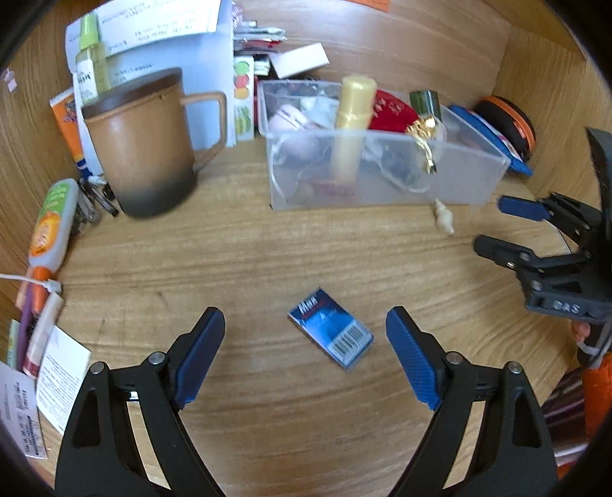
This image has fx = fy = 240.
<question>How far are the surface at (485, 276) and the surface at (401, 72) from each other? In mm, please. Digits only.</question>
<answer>374</answer>
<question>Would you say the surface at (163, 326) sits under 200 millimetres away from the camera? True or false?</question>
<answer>true</answer>
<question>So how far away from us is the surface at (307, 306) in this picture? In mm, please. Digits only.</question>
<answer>135</answer>
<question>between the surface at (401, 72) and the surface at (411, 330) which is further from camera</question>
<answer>surface at (401, 72)</answer>
